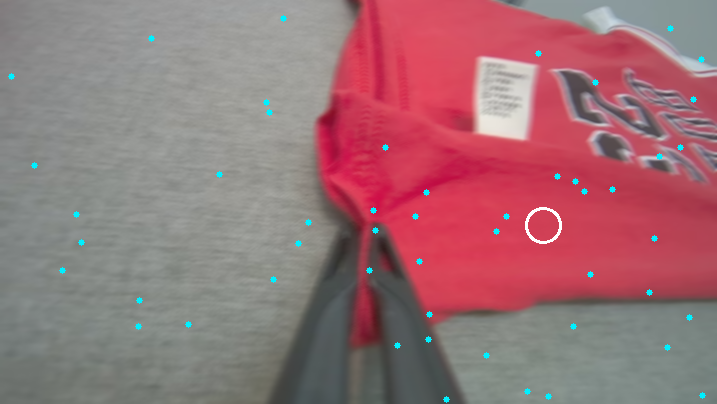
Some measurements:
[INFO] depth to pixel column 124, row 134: 108 mm.
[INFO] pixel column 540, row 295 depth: 104 mm.
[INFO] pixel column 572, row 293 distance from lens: 107 mm.
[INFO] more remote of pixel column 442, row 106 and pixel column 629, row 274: Pixel column 442, row 106.
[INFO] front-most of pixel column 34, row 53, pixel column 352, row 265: Pixel column 352, row 265.
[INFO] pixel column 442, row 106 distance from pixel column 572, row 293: 99 mm.
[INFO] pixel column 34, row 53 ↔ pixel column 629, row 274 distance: 251 mm.
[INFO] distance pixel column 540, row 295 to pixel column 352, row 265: 69 mm.
